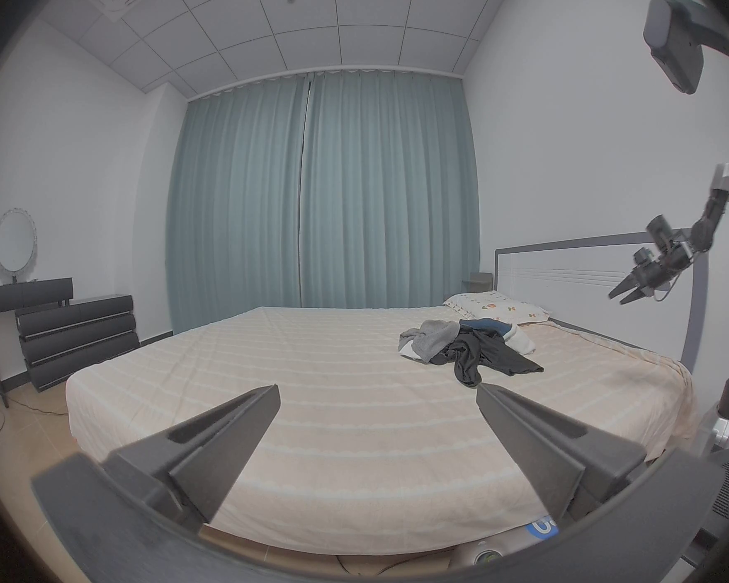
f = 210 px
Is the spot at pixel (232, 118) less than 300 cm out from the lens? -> yes
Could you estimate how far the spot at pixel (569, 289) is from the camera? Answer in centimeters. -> 81 cm
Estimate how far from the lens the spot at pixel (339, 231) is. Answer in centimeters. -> 186 cm
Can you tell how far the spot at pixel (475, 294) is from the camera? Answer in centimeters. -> 152 cm
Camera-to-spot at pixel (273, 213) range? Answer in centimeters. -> 184 cm
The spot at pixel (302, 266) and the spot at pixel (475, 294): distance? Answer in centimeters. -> 147 cm
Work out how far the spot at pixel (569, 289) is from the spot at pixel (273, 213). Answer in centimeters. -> 225 cm
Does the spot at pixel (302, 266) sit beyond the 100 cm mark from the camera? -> yes
